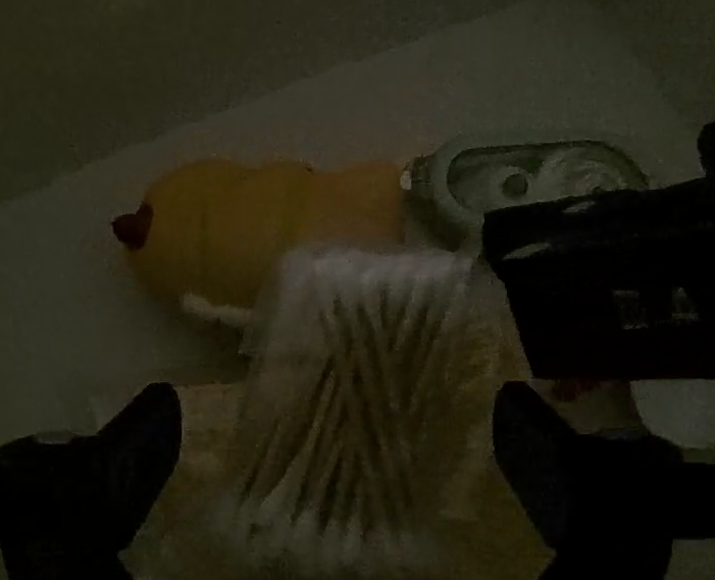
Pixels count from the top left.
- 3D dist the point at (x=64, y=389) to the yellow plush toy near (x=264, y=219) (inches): 3
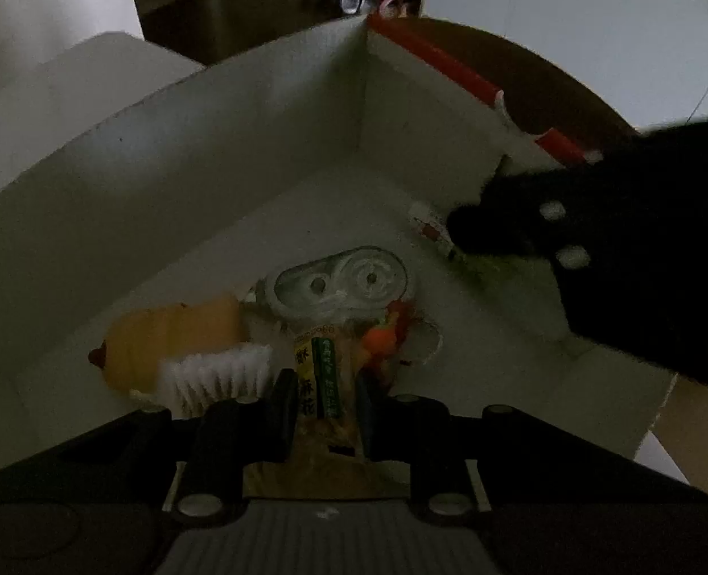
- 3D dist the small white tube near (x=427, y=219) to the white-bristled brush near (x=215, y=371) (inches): 6
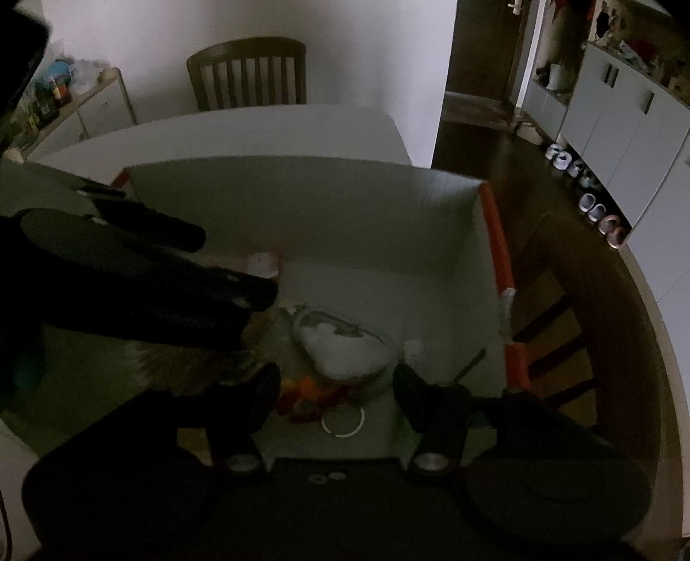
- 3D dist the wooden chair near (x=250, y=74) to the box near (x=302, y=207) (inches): 39
